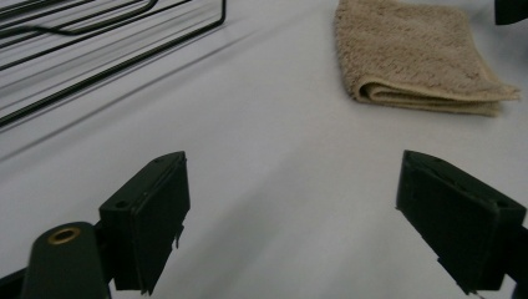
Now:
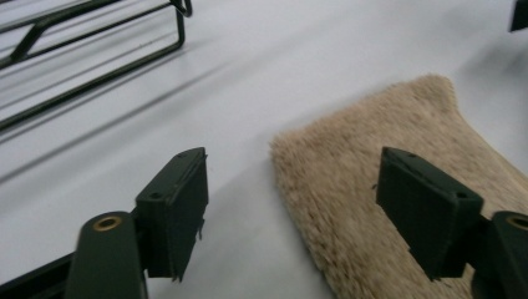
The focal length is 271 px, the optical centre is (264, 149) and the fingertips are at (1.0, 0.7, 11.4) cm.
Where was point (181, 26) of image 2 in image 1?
[224, 9]
